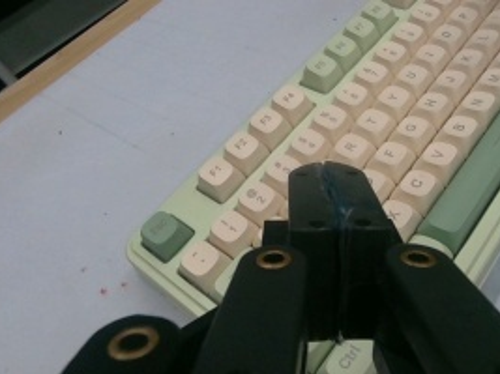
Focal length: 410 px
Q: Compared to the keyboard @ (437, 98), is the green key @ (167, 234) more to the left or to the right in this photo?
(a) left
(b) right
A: a
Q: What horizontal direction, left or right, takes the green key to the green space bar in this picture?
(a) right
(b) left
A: a
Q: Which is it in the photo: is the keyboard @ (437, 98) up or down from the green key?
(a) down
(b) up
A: b
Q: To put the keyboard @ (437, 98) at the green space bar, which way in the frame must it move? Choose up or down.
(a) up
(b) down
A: b
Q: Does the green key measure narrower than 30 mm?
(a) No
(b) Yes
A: b
